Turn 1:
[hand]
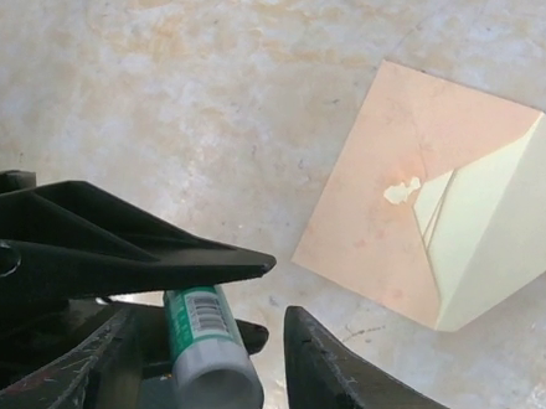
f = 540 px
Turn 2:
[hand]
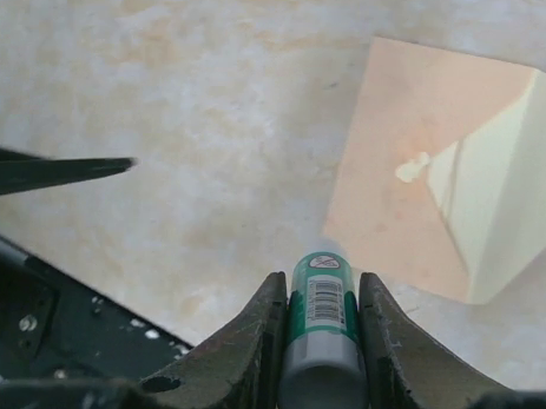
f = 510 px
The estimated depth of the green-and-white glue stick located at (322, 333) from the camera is 11.1 cm.
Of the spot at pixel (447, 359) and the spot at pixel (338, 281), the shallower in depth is the spot at pixel (447, 359).
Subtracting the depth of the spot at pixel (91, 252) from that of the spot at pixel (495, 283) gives -14.0 cm.
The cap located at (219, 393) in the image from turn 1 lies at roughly 11.3 cm from the camera.
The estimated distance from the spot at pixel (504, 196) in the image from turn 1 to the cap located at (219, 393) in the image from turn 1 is 31.2 cm.
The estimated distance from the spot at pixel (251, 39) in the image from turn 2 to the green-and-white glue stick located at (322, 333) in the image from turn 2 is 32.4 cm.
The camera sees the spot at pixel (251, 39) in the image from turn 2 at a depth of 39.5 cm.
